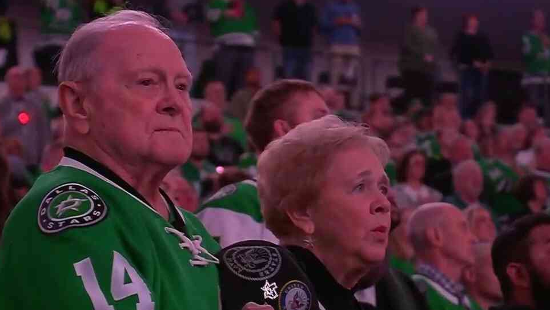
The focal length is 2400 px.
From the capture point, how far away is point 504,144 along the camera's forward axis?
23.9m

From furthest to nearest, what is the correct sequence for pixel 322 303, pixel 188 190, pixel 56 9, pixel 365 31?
pixel 365 31
pixel 56 9
pixel 188 190
pixel 322 303

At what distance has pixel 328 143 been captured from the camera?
21.0 feet

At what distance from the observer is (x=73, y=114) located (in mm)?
5169

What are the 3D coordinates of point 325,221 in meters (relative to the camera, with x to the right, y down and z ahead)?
(0.13, 0.18, 6.36)

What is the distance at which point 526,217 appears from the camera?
30.0 feet

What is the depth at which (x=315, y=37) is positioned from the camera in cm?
2663

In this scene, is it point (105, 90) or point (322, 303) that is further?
point (322, 303)

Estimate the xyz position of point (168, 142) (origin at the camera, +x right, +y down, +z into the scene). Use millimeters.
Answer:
(-223, -27, 5041)

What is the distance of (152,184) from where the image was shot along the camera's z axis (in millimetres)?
5197

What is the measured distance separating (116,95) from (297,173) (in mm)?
1448

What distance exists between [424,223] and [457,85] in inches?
653

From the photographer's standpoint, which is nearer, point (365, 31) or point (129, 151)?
point (129, 151)

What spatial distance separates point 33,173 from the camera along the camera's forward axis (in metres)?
15.9

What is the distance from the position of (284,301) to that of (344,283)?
1192mm

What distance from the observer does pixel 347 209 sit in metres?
6.31

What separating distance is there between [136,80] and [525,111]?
833 inches

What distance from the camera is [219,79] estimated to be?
23.0m

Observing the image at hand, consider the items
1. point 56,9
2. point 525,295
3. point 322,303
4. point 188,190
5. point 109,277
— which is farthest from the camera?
point 56,9

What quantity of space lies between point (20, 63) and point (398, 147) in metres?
4.01

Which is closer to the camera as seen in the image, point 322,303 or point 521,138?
point 322,303

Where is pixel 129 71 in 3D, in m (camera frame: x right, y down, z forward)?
(-0.31, -0.18, 5.07)

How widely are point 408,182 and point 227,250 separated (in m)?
12.6
